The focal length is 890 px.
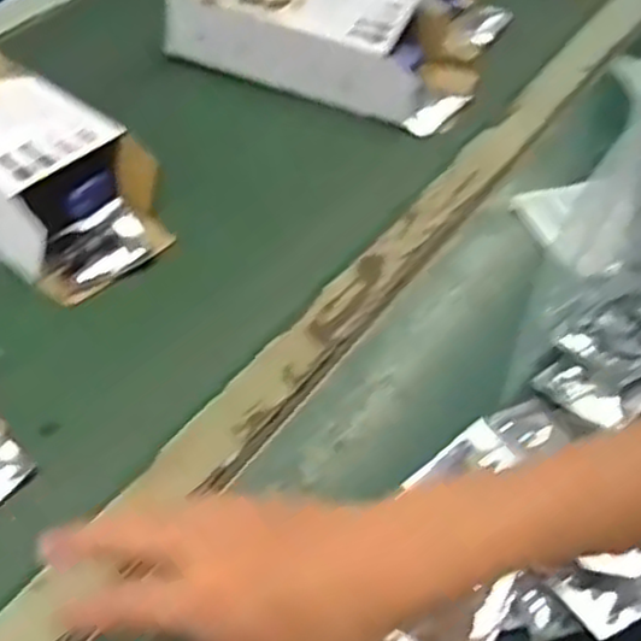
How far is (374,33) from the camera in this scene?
0.748 metres

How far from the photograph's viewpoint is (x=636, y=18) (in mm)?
972

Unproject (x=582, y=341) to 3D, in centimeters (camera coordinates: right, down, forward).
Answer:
(16.6, 1.5, 56.8)

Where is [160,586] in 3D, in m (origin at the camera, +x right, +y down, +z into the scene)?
(-0.067, 0.112, 0.361)

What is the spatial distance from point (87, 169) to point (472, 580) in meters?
0.422

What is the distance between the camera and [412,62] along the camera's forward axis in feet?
2.449

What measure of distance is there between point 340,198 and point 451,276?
0.171 metres

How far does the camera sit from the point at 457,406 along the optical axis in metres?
0.550

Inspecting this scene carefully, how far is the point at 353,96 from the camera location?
76.1cm

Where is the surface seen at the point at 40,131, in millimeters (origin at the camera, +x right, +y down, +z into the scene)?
(-191, -127, 616)

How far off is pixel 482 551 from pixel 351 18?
21.19 inches

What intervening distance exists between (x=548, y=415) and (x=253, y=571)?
0.833 feet

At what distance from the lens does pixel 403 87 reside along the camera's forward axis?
730 mm

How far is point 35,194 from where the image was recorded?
61.4cm

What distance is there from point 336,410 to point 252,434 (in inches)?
2.13

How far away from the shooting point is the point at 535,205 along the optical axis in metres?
0.667

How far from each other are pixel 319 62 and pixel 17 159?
27.0 centimetres

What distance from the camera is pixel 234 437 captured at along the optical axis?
510mm
